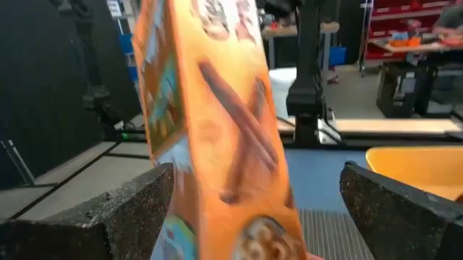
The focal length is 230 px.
Prompt: How long is a straight line from the fingertips to the box at x=232, y=221 (mm)? Answer in a sentence.
Response: The gap is 37 mm.

